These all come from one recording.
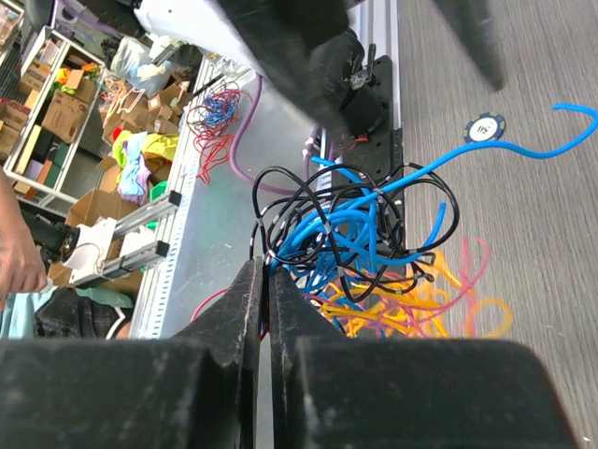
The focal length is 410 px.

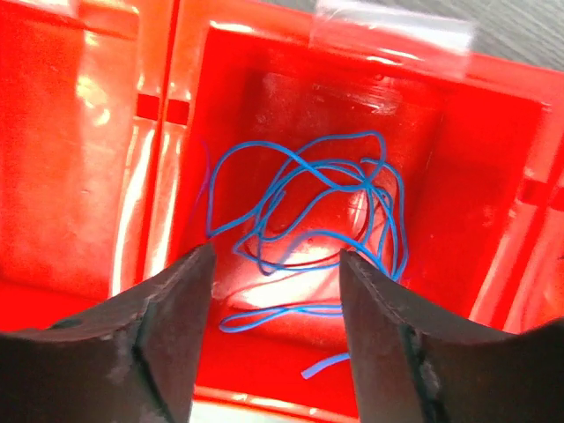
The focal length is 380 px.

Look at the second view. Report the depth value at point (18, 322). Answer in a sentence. That's 194 millimetres.
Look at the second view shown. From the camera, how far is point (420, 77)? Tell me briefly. Depth: 115 millimetres.
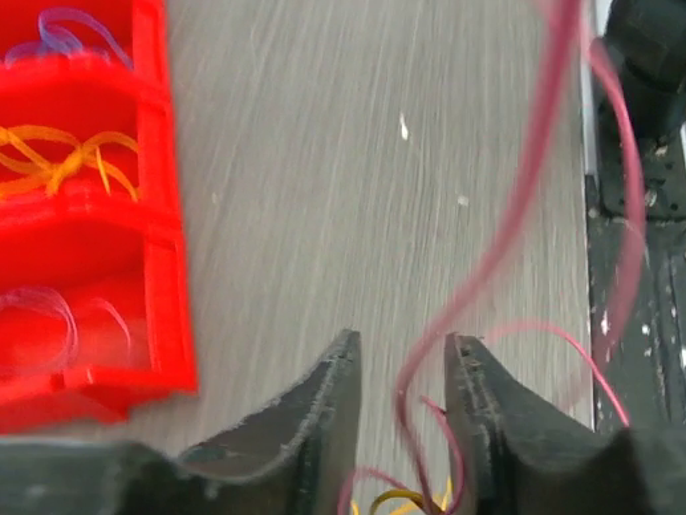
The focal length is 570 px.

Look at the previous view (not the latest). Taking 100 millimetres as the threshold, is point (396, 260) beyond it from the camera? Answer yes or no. Yes.
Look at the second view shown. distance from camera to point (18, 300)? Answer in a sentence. I'd estimate 208 millimetres.
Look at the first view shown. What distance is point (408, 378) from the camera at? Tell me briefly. Somewhere near 33 millimetres.
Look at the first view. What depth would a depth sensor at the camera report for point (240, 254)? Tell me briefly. Roughly 622 millimetres.
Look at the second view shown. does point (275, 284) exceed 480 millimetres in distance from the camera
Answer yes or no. No.
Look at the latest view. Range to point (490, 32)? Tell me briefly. Around 539 millimetres.
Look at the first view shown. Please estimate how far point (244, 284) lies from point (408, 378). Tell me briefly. 86 millimetres or so.
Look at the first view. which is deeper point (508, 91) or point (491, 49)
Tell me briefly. Point (508, 91), I'd say.
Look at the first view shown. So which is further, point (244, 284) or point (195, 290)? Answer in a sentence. Point (195, 290) is the more distant one.
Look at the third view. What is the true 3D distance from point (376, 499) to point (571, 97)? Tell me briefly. Roughly 372 millimetres in a straight line.
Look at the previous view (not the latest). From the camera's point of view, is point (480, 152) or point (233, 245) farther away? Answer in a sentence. Point (233, 245), it's more distant.
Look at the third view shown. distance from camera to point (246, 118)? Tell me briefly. Close to 509 millimetres.
